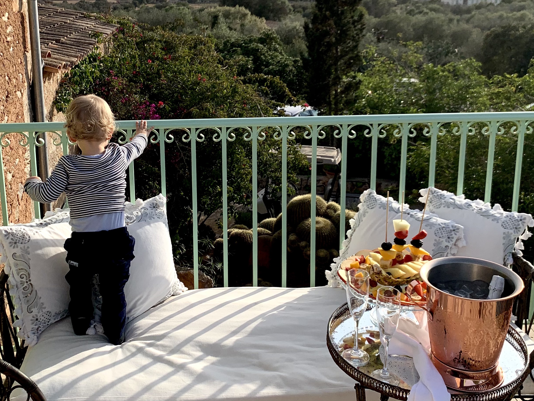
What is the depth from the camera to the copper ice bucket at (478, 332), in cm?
156.6
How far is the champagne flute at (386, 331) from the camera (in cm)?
171.4
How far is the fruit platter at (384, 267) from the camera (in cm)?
174.4
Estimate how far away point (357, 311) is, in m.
1.73
